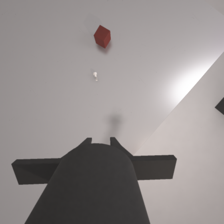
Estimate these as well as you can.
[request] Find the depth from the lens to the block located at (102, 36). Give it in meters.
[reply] Roughly 0.38 meters from the viewpoint.
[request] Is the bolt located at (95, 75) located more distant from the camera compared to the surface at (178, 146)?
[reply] No.
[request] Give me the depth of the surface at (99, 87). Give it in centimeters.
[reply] 42 centimeters from the camera.
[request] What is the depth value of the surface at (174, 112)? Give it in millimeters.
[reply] That's 997 millimeters.
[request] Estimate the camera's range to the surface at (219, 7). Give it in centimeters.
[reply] Maybe 98 centimeters.
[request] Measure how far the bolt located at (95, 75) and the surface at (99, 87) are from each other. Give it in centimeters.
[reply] Just about 5 centimeters.
